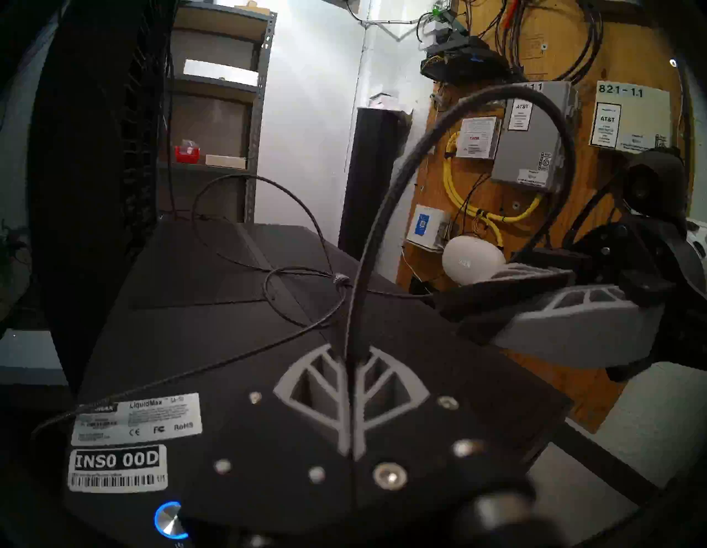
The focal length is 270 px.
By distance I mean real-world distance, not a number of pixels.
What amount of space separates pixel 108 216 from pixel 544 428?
0.50m

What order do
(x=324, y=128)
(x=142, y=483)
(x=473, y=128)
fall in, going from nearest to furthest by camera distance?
1. (x=142, y=483)
2. (x=473, y=128)
3. (x=324, y=128)

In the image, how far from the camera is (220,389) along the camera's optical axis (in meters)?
0.15

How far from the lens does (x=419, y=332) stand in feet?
0.87

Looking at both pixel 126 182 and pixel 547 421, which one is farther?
pixel 126 182

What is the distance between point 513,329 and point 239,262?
342 mm

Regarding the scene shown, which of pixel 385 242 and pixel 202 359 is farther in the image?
pixel 385 242

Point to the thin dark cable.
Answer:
(382, 214)

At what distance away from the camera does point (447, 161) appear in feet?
4.18

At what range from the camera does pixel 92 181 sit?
0.889 ft

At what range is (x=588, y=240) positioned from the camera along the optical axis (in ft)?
0.43

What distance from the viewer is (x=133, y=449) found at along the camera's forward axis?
4.05 inches

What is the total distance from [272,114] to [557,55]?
4.643 feet

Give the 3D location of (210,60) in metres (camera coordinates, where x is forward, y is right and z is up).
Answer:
(1.187, -0.733, 1.100)

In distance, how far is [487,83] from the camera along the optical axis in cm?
103.2

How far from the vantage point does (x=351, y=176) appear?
5.428ft

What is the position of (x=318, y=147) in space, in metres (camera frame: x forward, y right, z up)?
(1.670, -0.210, 0.793)

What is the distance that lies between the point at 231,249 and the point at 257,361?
10.68 inches
